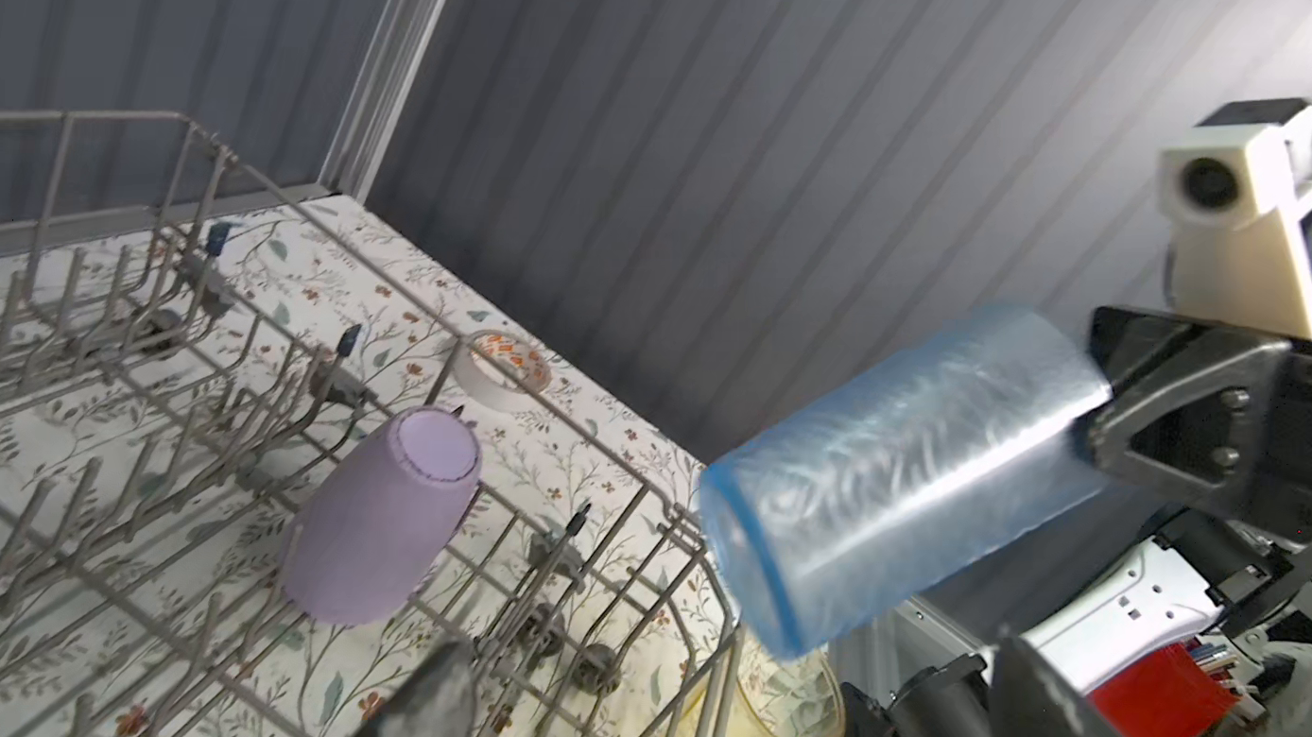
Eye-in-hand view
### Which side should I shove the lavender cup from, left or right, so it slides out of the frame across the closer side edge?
right

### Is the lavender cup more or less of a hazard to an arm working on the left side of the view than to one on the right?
more

